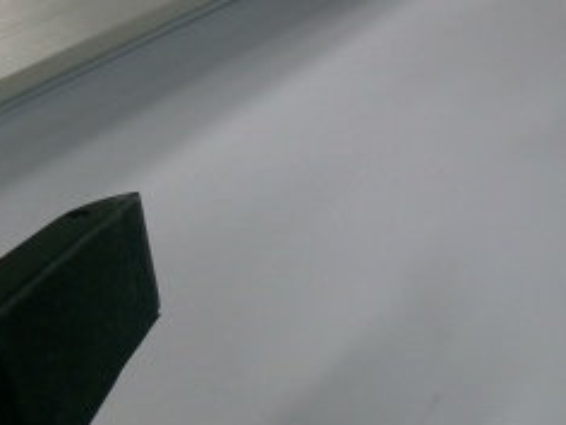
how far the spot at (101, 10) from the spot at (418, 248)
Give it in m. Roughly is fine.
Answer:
roughly 0.19 meters
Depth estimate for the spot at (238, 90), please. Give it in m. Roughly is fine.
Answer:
roughly 0.24 meters
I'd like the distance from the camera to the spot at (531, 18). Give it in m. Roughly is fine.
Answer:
roughly 0.27 meters
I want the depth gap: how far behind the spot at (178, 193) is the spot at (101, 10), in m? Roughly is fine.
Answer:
roughly 0.05 meters
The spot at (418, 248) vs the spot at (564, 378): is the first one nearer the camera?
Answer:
no
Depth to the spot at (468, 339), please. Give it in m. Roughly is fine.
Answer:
roughly 0.16 meters
